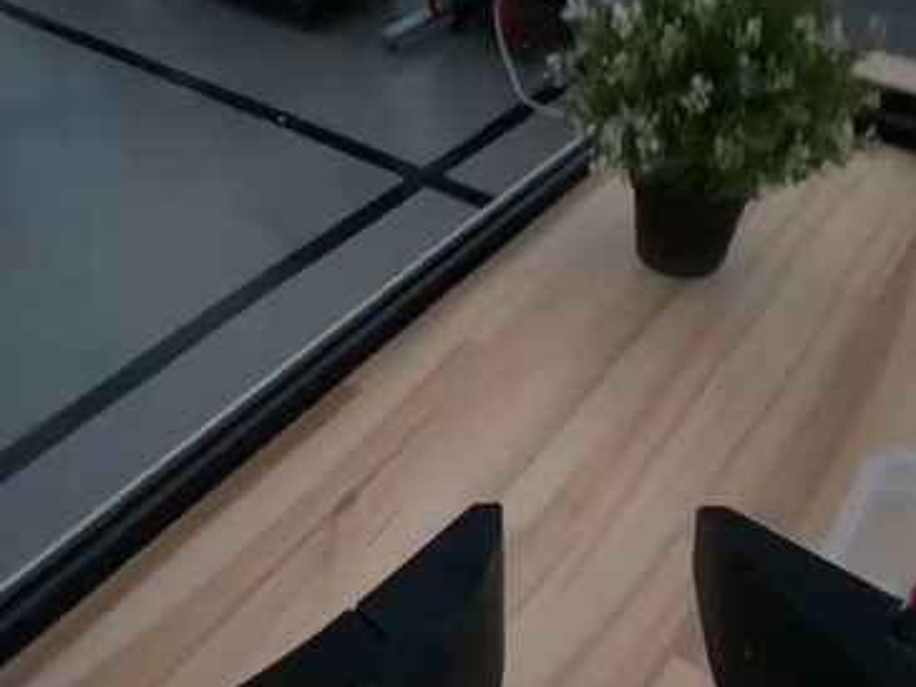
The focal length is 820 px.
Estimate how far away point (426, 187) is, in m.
2.288
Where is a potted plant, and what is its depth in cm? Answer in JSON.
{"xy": [715, 96], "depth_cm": 44.4}
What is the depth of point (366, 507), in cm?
44.6
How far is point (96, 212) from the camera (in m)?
2.206
